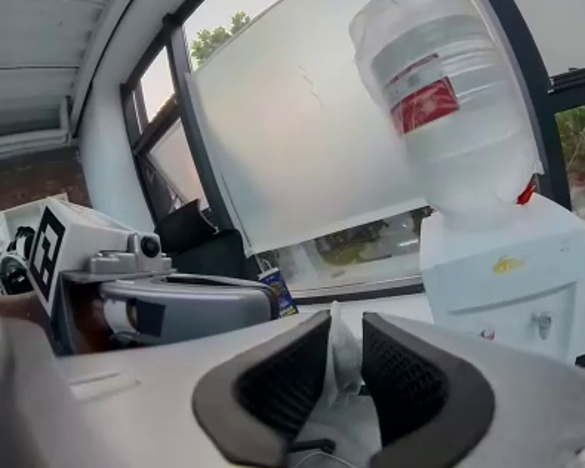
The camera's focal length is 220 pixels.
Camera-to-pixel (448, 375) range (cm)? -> 4.7 centimetres.
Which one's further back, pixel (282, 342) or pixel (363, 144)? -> Pixel (363, 144).
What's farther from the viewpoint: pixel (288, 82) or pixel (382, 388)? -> Pixel (288, 82).
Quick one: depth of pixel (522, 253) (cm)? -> 22.6 centimetres.
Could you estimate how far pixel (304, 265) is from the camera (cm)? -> 142.5 centimetres.
